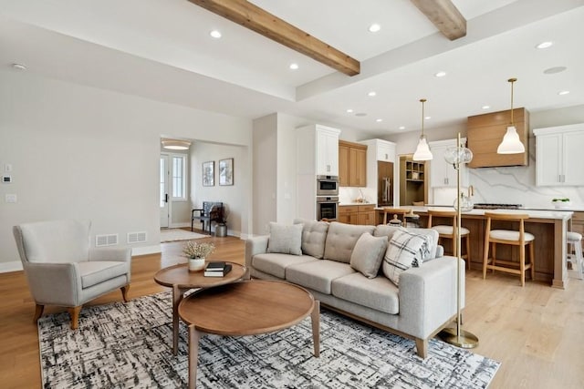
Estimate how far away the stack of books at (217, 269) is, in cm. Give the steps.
Endpoints: (204, 269), (231, 269)
Actual size ≈ 23.8 cm
Size in the image = 231 − 204 = 27 px
Focal length ≈ 290 px
Distance = focal length × actual size / size in the image = 290 × 23.8 / 27 = 255.6 cm
